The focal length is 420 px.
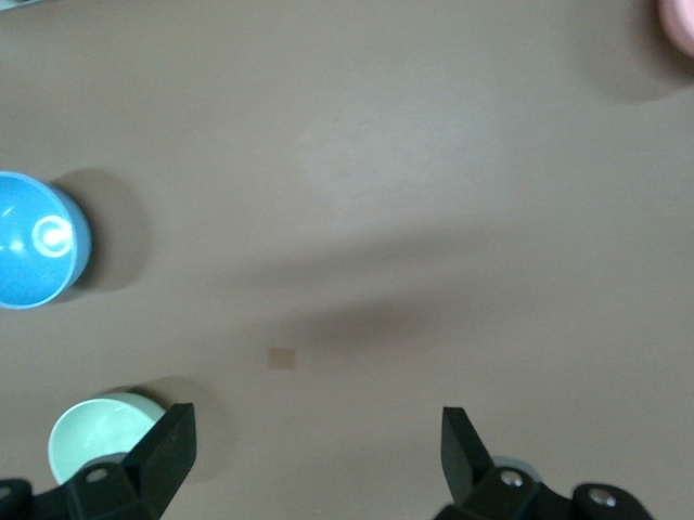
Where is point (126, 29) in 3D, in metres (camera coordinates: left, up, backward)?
(0.229, 0.238, -0.425)

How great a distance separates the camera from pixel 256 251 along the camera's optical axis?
1.476 feet

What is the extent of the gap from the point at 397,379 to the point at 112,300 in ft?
1.088

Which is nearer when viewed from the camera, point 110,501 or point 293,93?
point 110,501

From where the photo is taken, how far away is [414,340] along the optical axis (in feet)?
1.482

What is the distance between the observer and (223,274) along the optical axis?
0.456 meters

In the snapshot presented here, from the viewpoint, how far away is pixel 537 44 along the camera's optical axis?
39.9cm

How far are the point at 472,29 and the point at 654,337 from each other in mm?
364

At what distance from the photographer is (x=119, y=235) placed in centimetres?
45.8

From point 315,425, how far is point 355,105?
0.350 meters

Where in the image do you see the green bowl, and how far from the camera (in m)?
(100, 436), 0.487 m

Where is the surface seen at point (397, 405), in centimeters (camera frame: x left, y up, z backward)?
(-5.3, -16.0, -46.5)

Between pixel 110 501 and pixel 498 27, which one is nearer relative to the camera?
pixel 110 501

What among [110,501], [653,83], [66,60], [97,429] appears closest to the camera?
[110,501]

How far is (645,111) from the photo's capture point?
40.1 centimetres

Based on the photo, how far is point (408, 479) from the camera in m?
0.478

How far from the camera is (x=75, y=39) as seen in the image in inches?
16.92

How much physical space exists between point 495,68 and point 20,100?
0.495 m
